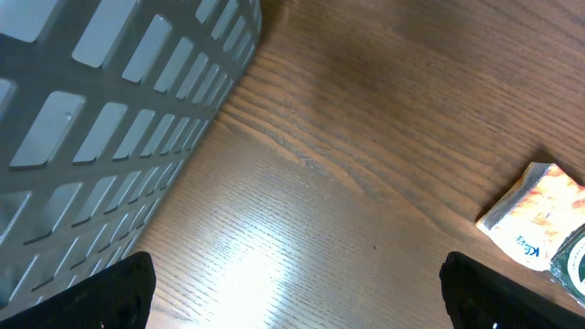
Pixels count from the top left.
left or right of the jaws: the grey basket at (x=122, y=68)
left
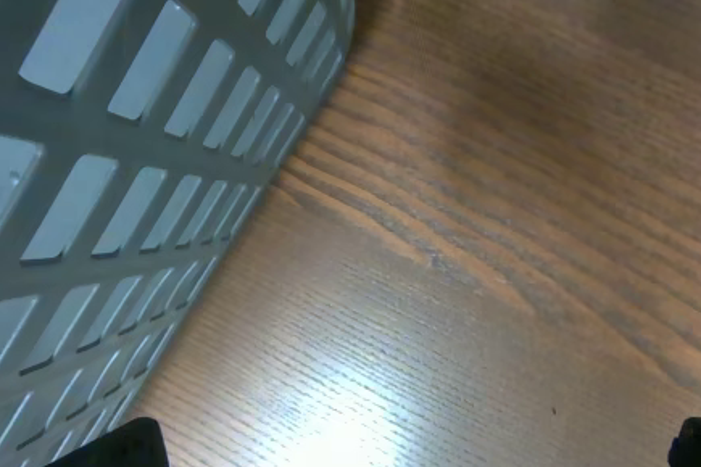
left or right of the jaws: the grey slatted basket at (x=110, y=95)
left
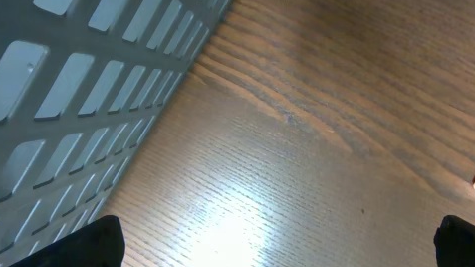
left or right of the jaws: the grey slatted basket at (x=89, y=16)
left
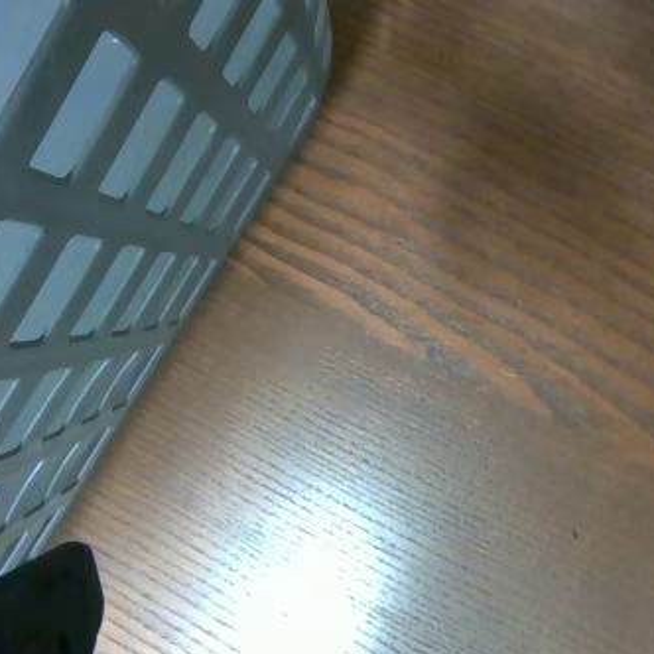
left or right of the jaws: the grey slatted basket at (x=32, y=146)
left
